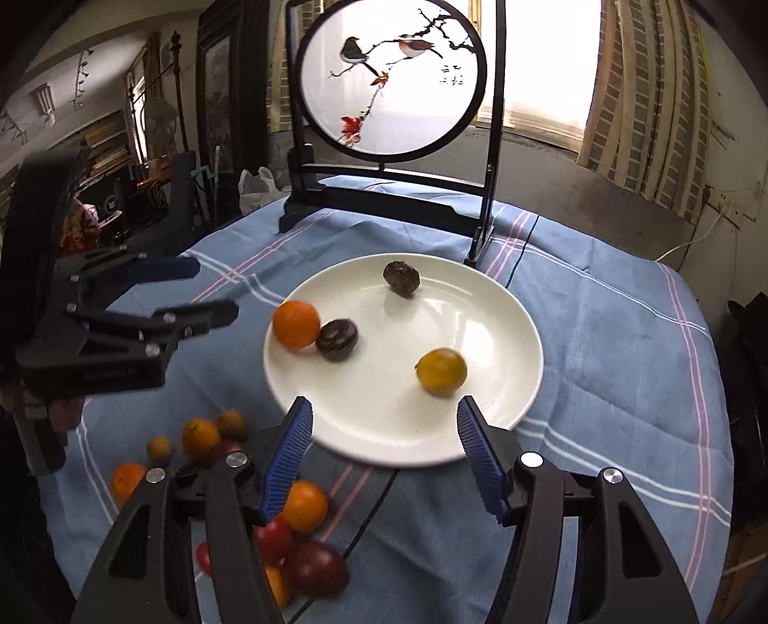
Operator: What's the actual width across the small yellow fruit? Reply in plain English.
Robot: From the image, the width of the small yellow fruit is estimated at 0.038 m.
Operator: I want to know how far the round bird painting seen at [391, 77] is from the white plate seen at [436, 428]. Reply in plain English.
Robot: Between the round bird painting and the white plate, the distance is 0.440 m.
